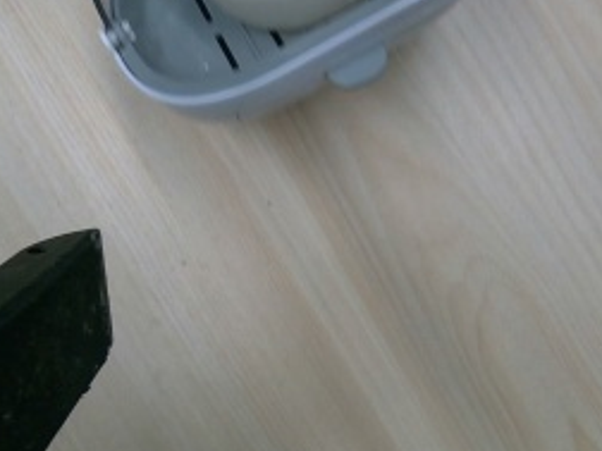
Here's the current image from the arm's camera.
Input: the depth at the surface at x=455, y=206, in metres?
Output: 0.213 m
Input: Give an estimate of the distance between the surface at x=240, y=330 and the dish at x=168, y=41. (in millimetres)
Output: 117 mm
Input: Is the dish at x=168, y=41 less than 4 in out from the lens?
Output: no
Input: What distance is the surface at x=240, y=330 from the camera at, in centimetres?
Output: 21.8 cm
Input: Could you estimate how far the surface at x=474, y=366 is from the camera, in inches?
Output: 8.5 in
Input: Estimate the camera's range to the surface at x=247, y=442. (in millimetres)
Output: 220 mm
